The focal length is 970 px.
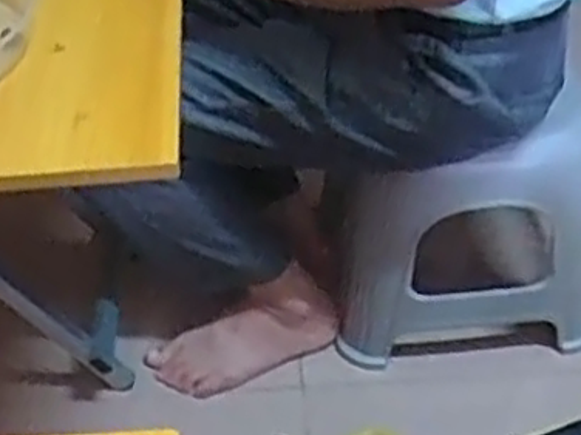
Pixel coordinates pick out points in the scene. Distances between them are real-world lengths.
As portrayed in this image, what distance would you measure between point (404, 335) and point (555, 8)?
455 mm

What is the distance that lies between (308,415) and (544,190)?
391 millimetres

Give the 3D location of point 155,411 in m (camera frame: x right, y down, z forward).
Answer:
(-0.167, 0.240, 1.178)

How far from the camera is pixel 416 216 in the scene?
1094 millimetres

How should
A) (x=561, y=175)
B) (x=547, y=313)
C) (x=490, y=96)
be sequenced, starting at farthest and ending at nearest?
(x=547, y=313), (x=561, y=175), (x=490, y=96)

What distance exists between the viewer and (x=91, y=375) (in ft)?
3.871

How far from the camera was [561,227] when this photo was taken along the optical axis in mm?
1097

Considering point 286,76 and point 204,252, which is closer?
point 286,76

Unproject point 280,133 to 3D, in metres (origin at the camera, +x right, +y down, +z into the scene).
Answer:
(-0.010, -0.081, 0.939)

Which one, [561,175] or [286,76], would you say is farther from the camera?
[561,175]

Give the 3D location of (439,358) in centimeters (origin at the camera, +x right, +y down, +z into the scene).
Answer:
(17.8, 17.0, 118.5)

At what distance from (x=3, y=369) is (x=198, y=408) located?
261 mm

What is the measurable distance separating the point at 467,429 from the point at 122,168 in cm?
68.9

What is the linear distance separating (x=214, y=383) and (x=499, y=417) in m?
0.356

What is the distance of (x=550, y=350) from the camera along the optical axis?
1178 mm

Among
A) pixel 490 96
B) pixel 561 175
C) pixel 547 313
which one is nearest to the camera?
pixel 490 96

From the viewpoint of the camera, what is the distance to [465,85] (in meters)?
0.880

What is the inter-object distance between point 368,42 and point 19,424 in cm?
68.9

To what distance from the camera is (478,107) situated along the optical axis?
2.931 ft

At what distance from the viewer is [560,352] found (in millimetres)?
1180

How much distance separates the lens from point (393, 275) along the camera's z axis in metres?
1.139

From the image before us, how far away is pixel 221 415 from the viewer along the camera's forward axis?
1.180m

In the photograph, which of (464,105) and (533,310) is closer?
(464,105)
